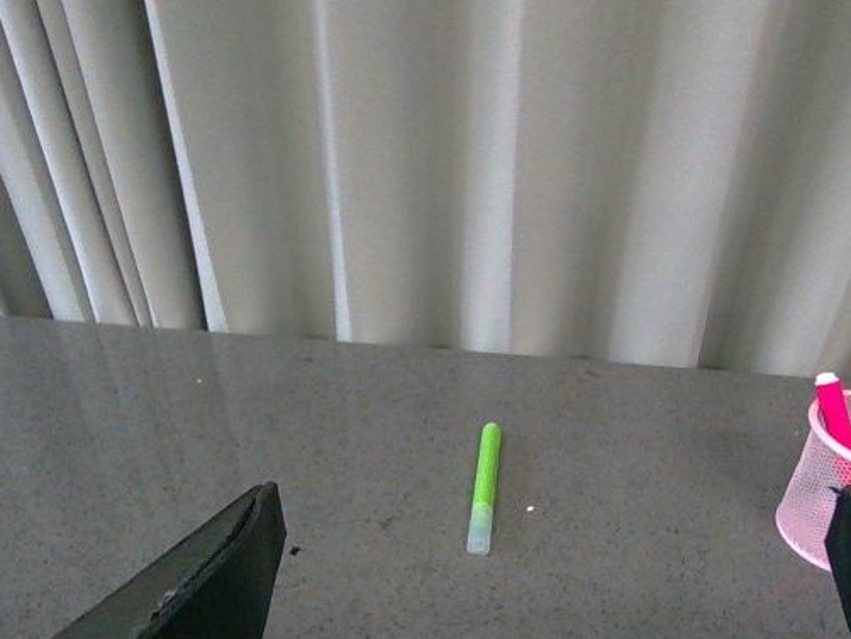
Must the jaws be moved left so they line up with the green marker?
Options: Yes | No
Yes
